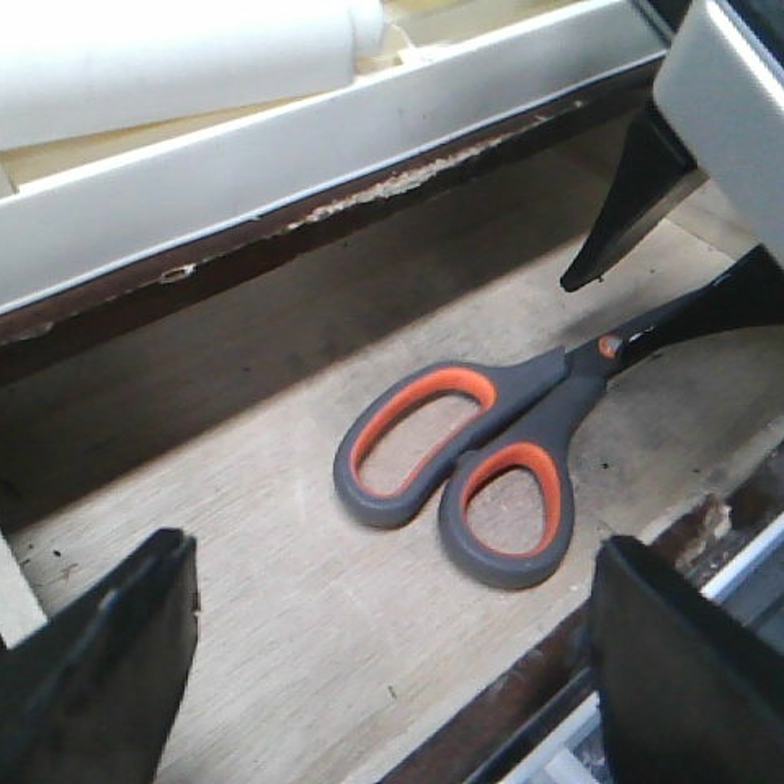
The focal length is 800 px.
**Question:** If the white roll at x=89, y=67 tows the scissors at x=536, y=407 behind it, which way is the pair heading in the image, right or left?
**Answer:** Left.

**Question:** The scissors at x=536, y=407 would fall on which page of a book spread, left or right, if the image is printed mirrored?
**Answer:** Left.

**Question:** If someone viewed this photo upside down, would the white roll at x=89, y=67 look higher than the scissors at x=536, y=407 to them?
**Answer:** No.

**Question:** Would a depth camera at this viewpoint give the scissors at x=536, y=407 a greater depth reading than the white roll at x=89, y=67?
**Answer:** Yes.

**Question:** By the rule that equal-sized things look smaller with distance, which of two equal-sized objects at these positions would seem largest, the white roll at x=89, y=67 or the scissors at x=536, y=407?
**Answer:** The white roll.

